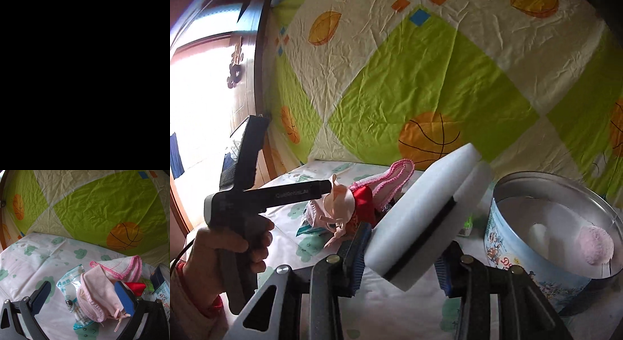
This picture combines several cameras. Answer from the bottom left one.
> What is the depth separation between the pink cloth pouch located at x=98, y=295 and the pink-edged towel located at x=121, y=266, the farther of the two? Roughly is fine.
51 mm.
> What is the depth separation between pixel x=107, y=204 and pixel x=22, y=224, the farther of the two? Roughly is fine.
119 mm.
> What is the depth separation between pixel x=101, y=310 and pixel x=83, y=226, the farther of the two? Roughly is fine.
193 mm.
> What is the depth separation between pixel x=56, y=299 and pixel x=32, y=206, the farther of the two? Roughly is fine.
124 mm.
